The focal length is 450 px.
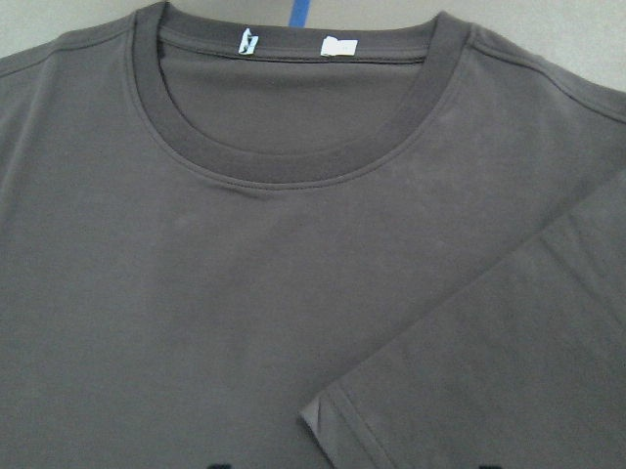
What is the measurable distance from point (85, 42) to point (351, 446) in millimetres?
281

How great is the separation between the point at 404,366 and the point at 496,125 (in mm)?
134

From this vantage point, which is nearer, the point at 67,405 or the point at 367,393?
the point at 367,393

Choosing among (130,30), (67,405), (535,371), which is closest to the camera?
(535,371)

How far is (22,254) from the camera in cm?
26.0

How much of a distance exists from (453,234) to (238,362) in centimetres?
12.8

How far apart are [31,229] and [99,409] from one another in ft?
0.365

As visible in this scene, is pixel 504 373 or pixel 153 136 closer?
pixel 504 373

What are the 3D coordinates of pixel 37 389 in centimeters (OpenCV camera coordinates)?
(-15.0, 8.5, 24.4)

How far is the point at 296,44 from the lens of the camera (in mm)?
262

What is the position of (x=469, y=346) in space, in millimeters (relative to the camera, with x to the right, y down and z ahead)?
(75, 55, 218)

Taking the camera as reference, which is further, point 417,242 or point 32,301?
point 32,301

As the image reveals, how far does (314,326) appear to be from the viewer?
0.755 ft

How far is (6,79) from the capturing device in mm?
285

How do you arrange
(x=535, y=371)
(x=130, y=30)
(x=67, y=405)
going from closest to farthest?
1. (x=535, y=371)
2. (x=67, y=405)
3. (x=130, y=30)

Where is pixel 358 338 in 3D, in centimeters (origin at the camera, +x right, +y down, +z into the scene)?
(2.2, 5.3, 22.6)

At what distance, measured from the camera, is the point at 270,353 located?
0.231 metres

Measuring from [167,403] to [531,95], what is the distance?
0.817 feet

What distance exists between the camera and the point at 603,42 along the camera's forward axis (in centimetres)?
23.9

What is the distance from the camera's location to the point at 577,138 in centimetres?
23.1

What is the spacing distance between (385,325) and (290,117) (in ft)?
0.410

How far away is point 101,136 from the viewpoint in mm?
268

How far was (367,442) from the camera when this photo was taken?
8.45 inches
